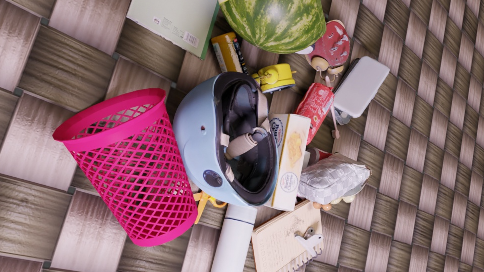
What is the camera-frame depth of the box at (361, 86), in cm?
125.9
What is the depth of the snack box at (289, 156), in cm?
101.6
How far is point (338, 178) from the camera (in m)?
1.041
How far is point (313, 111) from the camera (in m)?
1.092
